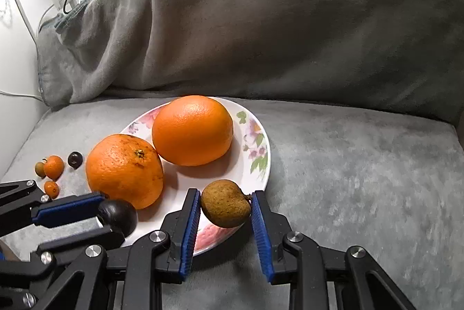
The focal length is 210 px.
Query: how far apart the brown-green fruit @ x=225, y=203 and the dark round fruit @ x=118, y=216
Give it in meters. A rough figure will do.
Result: ~0.06 meters
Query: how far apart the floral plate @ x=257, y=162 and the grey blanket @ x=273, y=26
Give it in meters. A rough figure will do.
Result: ~0.14 meters
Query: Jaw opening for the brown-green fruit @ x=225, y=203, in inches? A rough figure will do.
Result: ~1 inch
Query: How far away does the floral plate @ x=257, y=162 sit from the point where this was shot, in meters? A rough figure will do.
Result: ~0.17 meters
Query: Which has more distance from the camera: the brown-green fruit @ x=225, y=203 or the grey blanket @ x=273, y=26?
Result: the grey blanket
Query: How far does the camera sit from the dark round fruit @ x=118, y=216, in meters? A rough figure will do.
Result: ~0.11 meters
